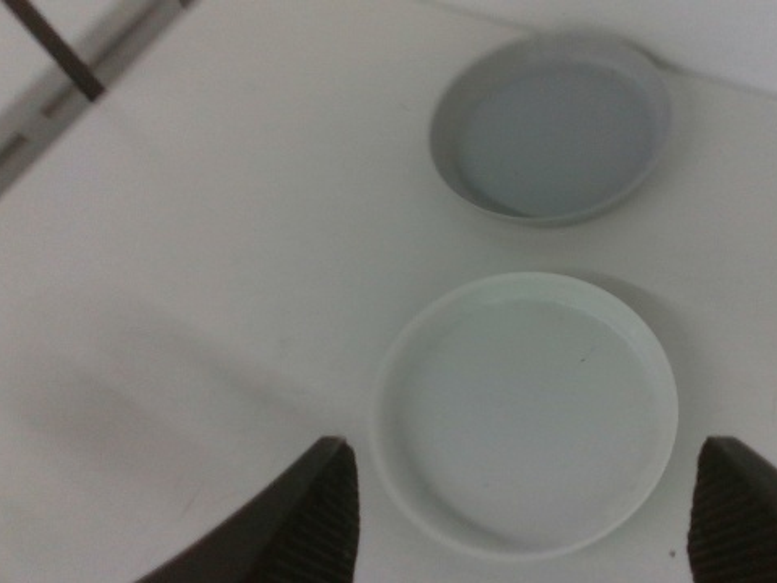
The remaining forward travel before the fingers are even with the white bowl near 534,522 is 10 in.
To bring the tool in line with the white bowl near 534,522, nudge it right.
